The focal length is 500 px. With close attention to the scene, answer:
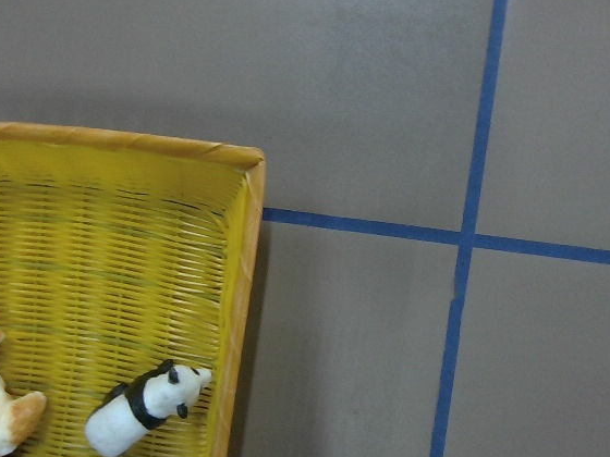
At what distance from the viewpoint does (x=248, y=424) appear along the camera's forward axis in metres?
0.379

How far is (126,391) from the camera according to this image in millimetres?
343

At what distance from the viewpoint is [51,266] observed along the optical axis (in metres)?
0.384

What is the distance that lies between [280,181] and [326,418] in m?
0.181

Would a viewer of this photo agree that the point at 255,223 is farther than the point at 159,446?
No

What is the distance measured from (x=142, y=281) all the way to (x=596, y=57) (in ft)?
1.214

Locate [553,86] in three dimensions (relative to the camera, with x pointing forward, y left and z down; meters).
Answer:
(0.362, -0.181, -0.103)

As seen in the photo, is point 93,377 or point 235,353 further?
point 93,377

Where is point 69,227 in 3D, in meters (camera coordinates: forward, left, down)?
(0.384, 0.178, 0.000)

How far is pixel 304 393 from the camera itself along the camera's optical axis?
1.235 feet

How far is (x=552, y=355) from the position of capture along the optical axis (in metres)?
0.361

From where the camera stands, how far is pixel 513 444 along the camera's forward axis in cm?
36.3

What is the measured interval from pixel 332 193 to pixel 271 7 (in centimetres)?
14.8

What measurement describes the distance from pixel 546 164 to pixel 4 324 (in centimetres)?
42.1

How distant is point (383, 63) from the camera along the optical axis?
373 mm

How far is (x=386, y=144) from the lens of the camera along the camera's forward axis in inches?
14.68

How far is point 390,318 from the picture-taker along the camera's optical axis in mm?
372

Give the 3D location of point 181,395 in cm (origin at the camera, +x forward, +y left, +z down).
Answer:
(32.9, 8.0, 10.9)

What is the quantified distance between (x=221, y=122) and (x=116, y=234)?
116mm

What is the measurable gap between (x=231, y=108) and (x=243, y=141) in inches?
1.07

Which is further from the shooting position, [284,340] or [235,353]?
[284,340]
